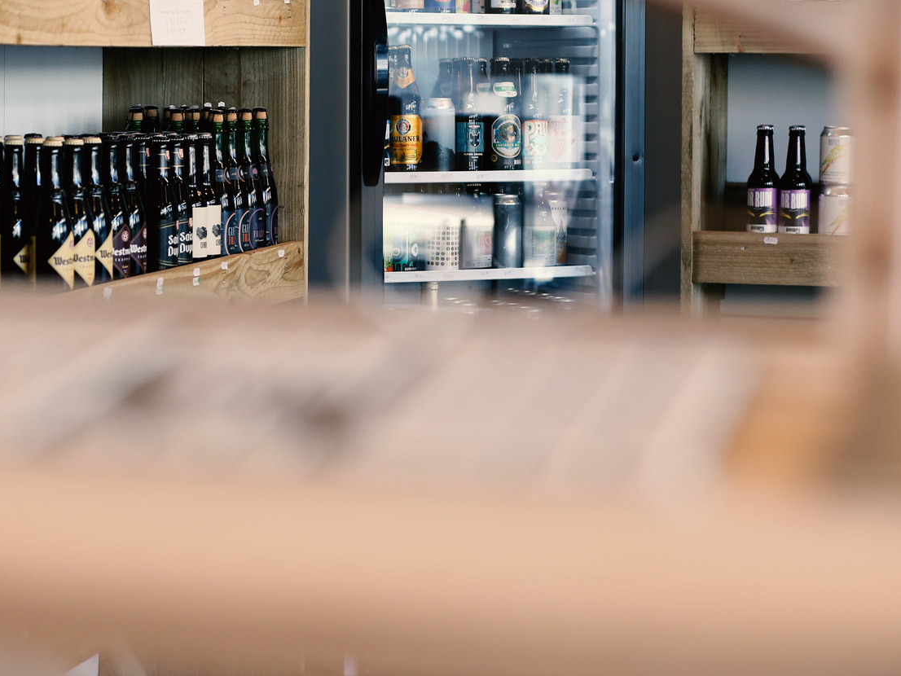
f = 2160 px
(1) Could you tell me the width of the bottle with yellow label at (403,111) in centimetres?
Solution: about 6 centimetres
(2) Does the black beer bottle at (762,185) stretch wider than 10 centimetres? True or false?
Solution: false
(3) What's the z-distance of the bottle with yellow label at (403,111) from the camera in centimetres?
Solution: about 452 centimetres
